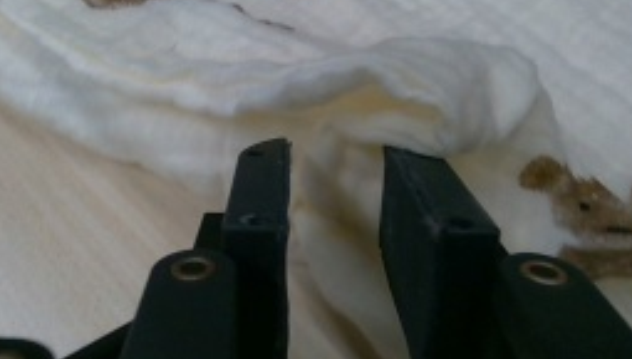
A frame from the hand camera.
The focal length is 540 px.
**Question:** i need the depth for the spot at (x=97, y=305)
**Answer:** 0.124 m

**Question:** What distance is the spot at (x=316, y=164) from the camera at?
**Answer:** 0.103 m

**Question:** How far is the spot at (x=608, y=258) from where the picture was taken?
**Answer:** 0.102 m

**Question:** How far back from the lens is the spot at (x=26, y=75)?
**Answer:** 0.136 m

